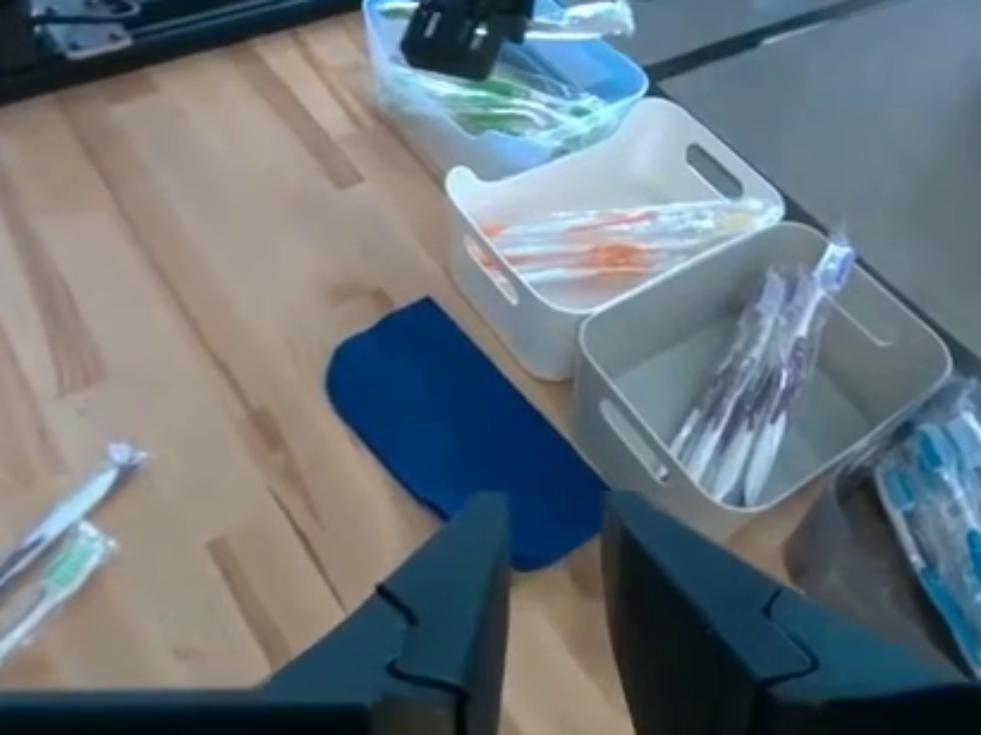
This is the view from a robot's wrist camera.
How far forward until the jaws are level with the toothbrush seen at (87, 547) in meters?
0.249
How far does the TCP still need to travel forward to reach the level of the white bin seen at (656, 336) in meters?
0.383
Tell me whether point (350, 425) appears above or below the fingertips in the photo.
above
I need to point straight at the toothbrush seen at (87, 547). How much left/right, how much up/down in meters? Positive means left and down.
(+0.221, +0.156)
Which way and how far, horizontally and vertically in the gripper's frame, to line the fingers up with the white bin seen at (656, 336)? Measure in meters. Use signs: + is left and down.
(-0.091, +0.082)
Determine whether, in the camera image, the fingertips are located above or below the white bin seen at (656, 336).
below
